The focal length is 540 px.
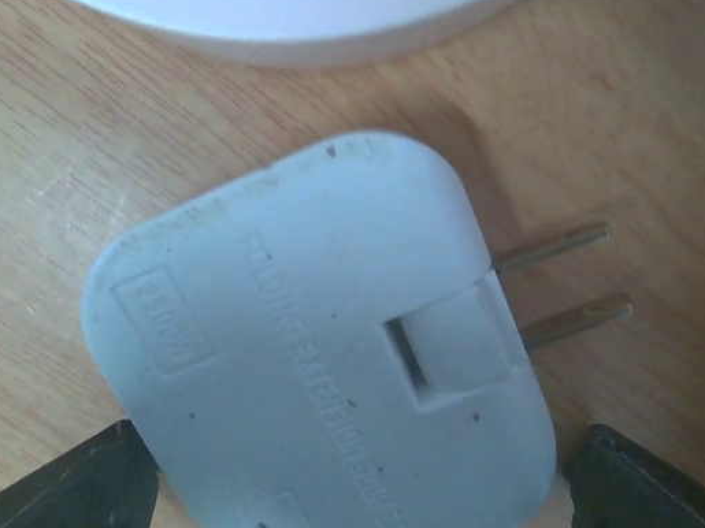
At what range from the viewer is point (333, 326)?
73mm

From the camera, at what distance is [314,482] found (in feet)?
0.261

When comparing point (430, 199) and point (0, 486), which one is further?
point (0, 486)

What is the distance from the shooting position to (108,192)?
3.34 inches

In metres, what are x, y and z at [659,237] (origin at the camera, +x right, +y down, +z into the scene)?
(0.049, -0.004, 0.084)

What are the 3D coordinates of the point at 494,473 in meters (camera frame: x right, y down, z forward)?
(0.021, 0.031, 0.079)

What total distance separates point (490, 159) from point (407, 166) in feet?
0.066

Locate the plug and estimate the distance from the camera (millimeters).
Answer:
(323,360), 74 millimeters

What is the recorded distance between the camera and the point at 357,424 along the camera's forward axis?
7.7 centimetres

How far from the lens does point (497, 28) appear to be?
7.6 cm

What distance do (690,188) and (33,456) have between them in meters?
0.122

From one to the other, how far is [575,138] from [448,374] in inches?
1.58

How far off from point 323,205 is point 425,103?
25mm

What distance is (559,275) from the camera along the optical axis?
0.086 m

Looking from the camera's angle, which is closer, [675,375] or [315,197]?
[315,197]

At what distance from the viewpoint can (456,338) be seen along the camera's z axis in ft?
0.244

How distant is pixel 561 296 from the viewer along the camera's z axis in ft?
0.287
